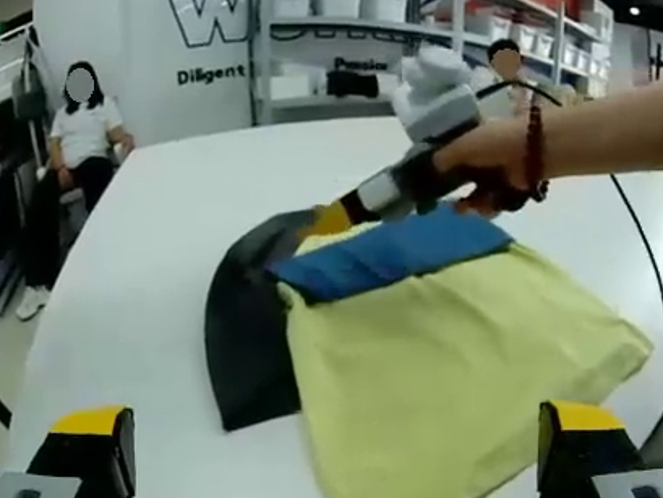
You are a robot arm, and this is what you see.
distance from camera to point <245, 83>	239.7 cm
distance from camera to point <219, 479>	18.3 cm
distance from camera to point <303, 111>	245.3 cm
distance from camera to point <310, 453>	20.4 cm
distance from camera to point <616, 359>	23.7 cm
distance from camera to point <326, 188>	59.4 cm
